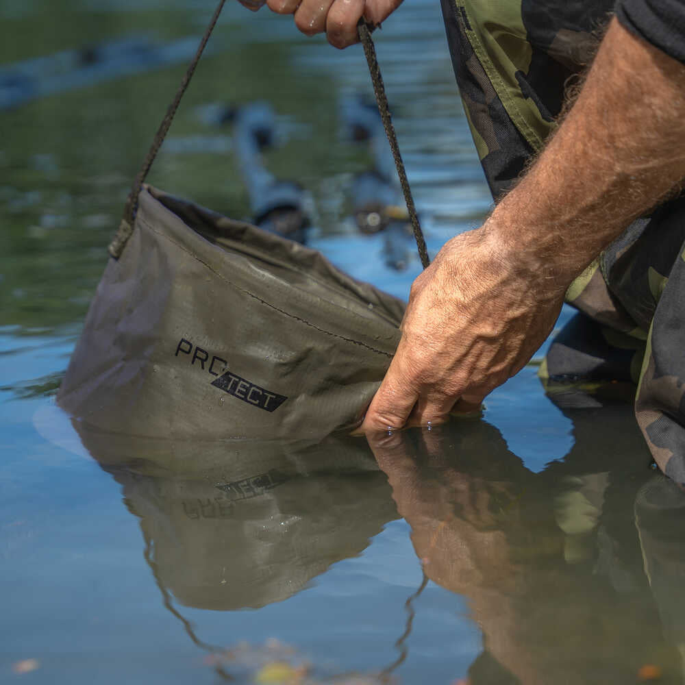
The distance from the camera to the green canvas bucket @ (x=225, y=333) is 86.5cm.
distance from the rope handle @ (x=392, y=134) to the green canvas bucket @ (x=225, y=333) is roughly 17.3cm
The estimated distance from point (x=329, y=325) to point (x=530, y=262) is 14.0cm.
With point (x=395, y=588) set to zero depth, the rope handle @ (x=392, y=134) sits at 18.1cm.
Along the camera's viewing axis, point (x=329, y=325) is 86.6cm out.
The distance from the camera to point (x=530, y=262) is 79.7cm.
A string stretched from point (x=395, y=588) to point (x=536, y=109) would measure 34.2cm.
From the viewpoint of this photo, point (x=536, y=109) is 89.6cm away.
